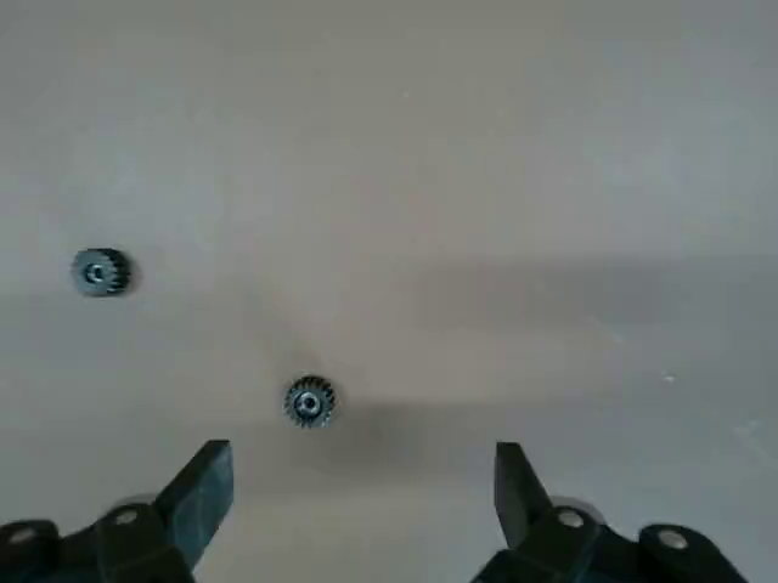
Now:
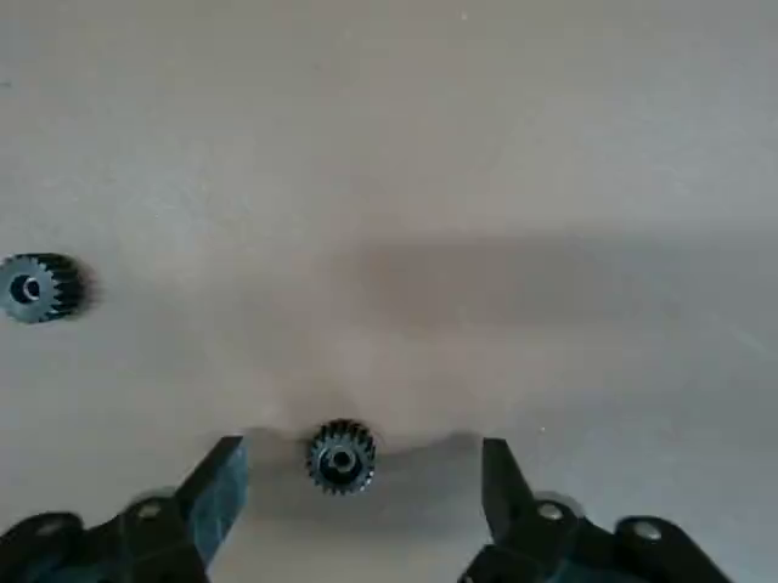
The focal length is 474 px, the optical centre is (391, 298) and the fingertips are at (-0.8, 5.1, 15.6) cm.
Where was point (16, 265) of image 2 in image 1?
[88, 256]
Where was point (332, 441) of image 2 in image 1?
[303, 389]
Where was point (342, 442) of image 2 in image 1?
[310, 390]
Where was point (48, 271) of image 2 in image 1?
[109, 261]
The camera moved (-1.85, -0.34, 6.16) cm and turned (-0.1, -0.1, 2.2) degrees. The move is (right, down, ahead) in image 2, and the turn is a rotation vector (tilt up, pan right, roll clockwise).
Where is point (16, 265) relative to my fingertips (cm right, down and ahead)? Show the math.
Same point in image 1: (88, 256)
Lens distortion: small
Corrected for the turn = (88, 256) rotated by (0.1, 0.1, -2.2) degrees = (88, 267)
Parallax in x = 88 - 16 = 72 px
Pixels from centre = 88 - 391 = -303 px
Depth = (focal length * move right - pixels from centre * move ahead) / parallax = (474 * (-1.85) - (-303) * 6.16) / 72 = (-876.9 - (-1866.48)) / 72 = 989.58 / 72 = 13.7 cm
Right of the camera: about -11.0 cm
Down from the camera: about -1.0 cm
Offset = (right, down, depth) - fingertips = (-11.0, -1.0, 13.7) - (-0.8, 5.1, 15.6) = (-10.2, -6.1, -1.9) cm
Between the fingers? no
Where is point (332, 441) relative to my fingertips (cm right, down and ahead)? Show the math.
Same point in image 1: (303, 389)
Lens distortion: small
Corrected for the turn = (303, 389) rotated by (0.1, 0.1, -2.2) degrees = (307, 391)
Parallax in y = 391 - 441 = -50 px
Pixels from centre = 391 - 298 = 93 px
Depth = (focal length * move down - pixels from centre * move ahead) / parallax = (474 * (-0.34) - 93 * 6.16) / (-50) = (-161.16 - 572.88) / (-50) = -734.04 / (-50) = 14.7 cm
Right of the camera = (x - centre x) * depth / focal length = (332 - 391) * 14.7 / 474 = -1.8 cm
Down from the camera = (y - centre y) * depth / focal length = (441 - 298) * 14.7 / 474 = 4.4 cm
Offset = (right, down, depth) - fingertips = (-1.8, 4.4, 14.7) - (-0.8, 5.1, 15.6) = (-1.0, -0.7, -0.9) cm
Between the fingers? yes
